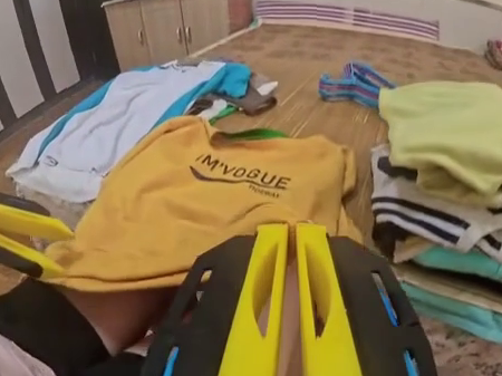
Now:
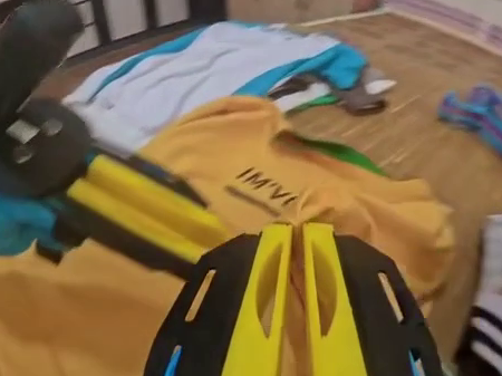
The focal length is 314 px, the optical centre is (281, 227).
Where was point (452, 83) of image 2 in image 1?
[327, 67]
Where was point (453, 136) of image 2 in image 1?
[335, 107]
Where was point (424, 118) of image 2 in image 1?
[309, 101]
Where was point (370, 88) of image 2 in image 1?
[261, 91]
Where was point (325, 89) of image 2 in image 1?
[224, 102]
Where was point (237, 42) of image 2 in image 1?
[143, 85]
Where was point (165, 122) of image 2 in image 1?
[109, 160]
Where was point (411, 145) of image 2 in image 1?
[302, 123]
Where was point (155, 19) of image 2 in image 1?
[52, 87]
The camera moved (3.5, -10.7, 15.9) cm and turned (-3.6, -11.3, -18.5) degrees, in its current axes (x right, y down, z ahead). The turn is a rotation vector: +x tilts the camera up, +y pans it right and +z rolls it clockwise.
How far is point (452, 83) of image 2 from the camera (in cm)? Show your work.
Match in image 1: (327, 67)
Lens distortion: too large to triangulate
Depth: about 102.9 cm
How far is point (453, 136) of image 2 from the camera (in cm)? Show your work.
Match in image 1: (335, 107)
Lens distortion: too large to triangulate
Depth: about 72.9 cm
